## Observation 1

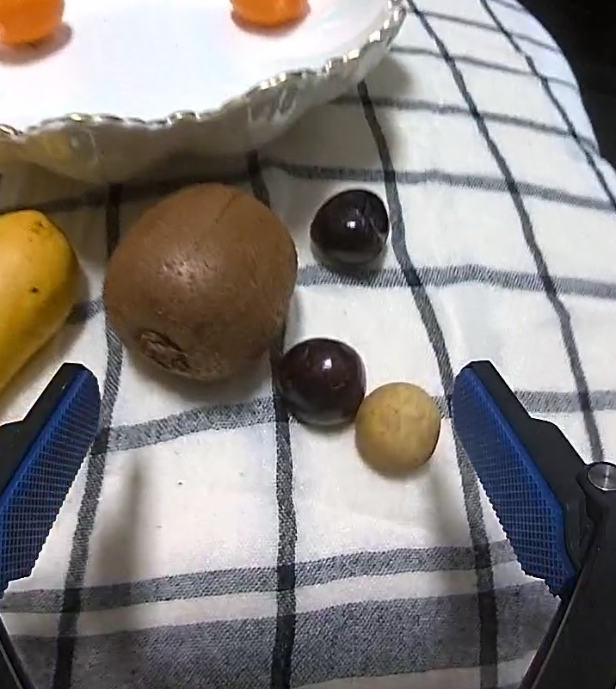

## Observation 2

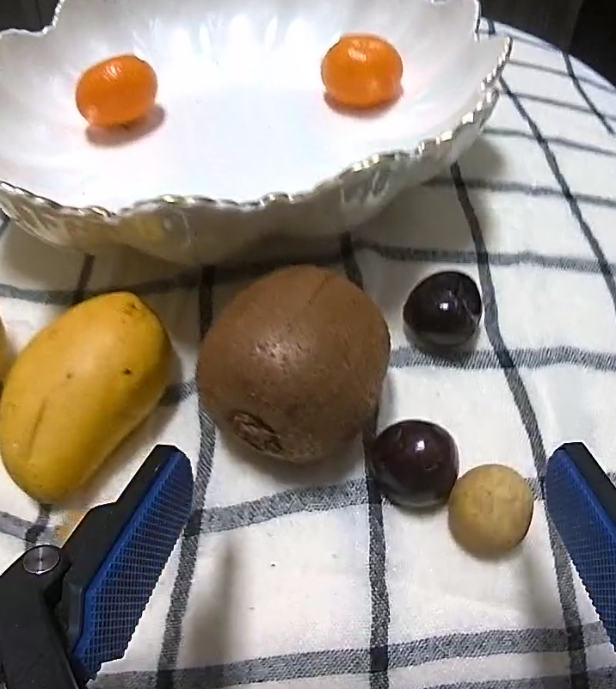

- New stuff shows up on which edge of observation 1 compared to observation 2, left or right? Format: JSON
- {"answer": "right"}
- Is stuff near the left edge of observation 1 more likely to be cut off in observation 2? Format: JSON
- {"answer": "no"}
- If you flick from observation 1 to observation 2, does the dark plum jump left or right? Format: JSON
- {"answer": "right"}
